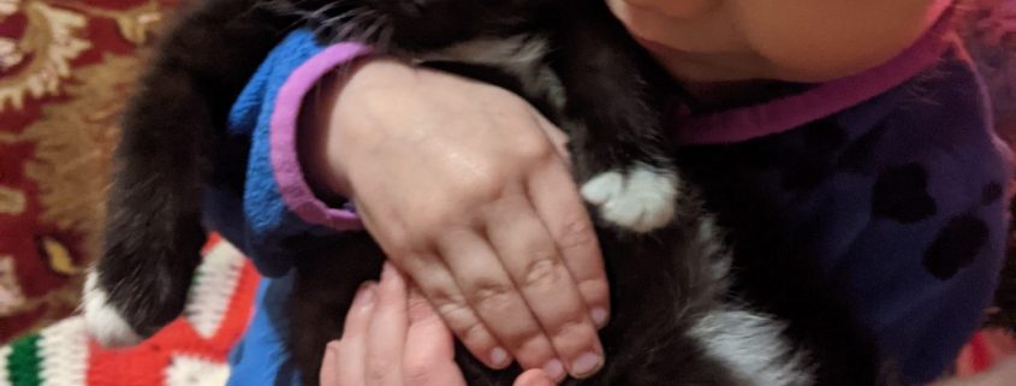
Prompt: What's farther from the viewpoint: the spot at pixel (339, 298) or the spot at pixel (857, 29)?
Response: the spot at pixel (339, 298)

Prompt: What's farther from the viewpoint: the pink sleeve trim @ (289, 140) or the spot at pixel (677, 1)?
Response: the pink sleeve trim @ (289, 140)

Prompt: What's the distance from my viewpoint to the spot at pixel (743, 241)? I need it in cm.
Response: 55.0cm

